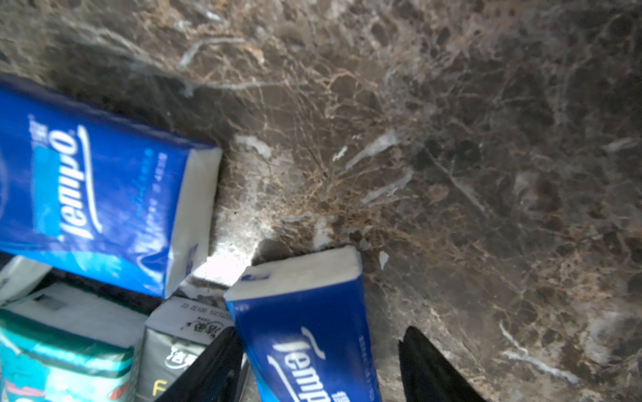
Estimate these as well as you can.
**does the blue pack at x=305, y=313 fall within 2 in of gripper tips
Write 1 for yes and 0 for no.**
1

